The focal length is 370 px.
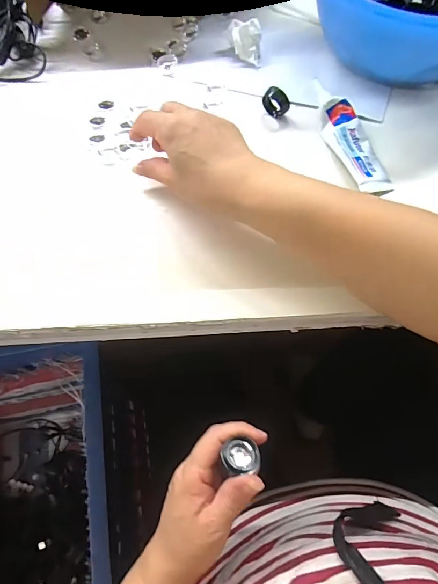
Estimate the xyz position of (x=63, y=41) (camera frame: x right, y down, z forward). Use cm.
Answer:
(-18.9, -30.5, 45.2)

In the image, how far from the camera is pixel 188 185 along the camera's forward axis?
291mm

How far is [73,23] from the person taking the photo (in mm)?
468

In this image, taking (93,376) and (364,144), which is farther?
(93,376)

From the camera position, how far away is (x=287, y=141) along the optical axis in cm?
38.0

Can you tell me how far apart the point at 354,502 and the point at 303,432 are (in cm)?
50.5

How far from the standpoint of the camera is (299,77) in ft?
1.32

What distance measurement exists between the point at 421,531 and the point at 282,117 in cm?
41.2

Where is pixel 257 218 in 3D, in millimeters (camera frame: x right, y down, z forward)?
(28, -54, 272)

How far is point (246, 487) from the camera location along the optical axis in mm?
253

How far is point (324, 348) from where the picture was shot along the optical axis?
2.595ft

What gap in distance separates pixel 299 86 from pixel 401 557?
1.405 ft

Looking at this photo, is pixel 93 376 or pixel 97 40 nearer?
pixel 97 40

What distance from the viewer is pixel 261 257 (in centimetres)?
28.5

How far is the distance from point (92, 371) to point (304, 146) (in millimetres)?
405

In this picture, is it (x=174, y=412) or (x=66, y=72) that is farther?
(x=174, y=412)

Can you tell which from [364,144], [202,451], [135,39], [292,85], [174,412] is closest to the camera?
[202,451]

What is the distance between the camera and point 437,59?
13.56 inches

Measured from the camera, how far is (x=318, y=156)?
0.36 meters

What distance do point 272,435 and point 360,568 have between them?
57.6cm

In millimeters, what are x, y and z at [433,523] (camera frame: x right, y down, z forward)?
(203, 218, 351)

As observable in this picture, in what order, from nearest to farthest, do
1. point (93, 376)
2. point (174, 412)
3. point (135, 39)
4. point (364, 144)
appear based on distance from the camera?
1. point (364, 144)
2. point (135, 39)
3. point (93, 376)
4. point (174, 412)

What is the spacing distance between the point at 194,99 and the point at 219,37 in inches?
4.35
